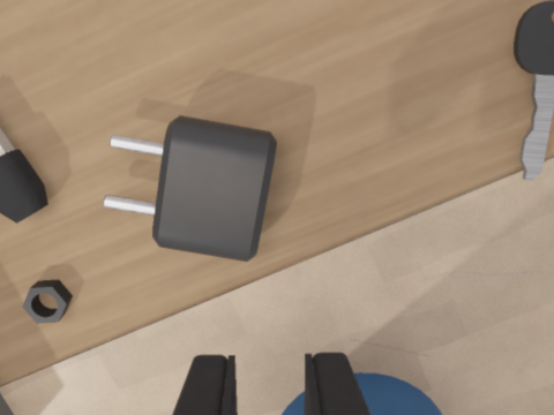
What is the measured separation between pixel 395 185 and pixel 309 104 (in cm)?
3.9

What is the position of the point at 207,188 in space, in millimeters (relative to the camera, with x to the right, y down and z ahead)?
(-20, -6, 161)

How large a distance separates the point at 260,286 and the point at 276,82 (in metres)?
0.07

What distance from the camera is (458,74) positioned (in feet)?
0.57

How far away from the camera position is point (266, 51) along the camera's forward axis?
171 millimetres

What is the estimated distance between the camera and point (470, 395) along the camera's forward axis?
0.20 m

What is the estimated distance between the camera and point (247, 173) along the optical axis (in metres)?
0.16

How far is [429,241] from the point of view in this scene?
7.29 inches

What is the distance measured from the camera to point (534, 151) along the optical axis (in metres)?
0.17

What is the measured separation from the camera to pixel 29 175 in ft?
0.56

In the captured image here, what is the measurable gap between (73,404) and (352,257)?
113 millimetres

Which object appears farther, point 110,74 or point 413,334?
point 413,334

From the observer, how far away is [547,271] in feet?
0.62

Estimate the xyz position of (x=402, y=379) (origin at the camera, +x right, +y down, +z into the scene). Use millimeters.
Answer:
(45, 61, 198)

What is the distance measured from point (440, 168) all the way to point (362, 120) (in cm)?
3.0
